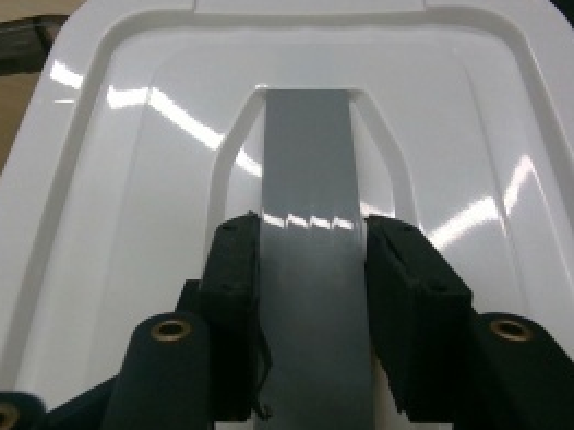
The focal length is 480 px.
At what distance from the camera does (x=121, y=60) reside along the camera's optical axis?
208 mm

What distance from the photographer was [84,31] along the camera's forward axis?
207 mm

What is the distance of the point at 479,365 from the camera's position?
69mm

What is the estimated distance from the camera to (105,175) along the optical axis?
0.180 m

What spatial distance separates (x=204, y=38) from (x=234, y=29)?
14 mm

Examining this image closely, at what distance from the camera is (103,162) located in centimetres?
18.3

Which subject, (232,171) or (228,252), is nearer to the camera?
(228,252)

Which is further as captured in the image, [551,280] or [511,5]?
[511,5]

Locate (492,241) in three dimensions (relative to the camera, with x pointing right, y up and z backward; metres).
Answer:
(0.070, -0.009, -0.164)

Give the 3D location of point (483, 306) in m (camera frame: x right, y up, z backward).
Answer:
(0.061, -0.028, -0.148)

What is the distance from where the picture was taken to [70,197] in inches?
6.90

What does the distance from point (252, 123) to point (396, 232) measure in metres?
0.103

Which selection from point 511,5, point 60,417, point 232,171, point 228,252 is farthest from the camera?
point 511,5

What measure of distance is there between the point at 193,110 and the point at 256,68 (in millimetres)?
33

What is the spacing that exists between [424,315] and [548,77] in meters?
0.154

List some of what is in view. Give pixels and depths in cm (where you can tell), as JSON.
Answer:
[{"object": "white lid", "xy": [509, 158], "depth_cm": 18.0}, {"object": "grey handle strip", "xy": [306, 166]}]

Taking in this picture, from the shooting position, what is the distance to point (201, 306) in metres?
0.077

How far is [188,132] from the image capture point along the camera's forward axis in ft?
0.619
